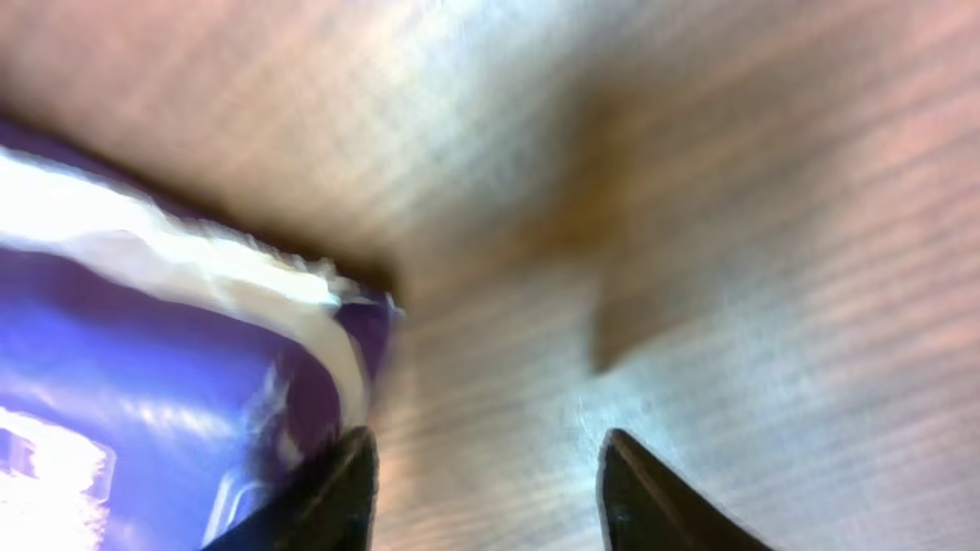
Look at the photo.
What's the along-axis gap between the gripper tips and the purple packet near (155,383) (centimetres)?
0.9 centimetres.

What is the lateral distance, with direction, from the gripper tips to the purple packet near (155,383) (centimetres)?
6.7 centimetres left.

